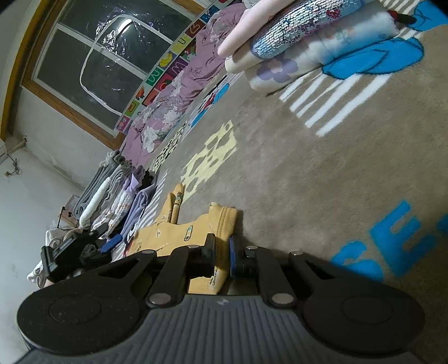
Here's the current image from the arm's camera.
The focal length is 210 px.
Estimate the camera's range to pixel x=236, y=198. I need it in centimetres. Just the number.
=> 18.7
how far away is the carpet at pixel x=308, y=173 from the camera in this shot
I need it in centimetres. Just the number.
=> 12.8
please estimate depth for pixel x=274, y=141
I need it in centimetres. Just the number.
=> 18.6
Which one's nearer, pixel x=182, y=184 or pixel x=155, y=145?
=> pixel x=182, y=184
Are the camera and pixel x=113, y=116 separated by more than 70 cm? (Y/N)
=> Y
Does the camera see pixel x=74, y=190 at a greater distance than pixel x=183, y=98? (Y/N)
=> Y
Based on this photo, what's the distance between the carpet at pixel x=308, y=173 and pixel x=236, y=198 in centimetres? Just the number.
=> 7.5
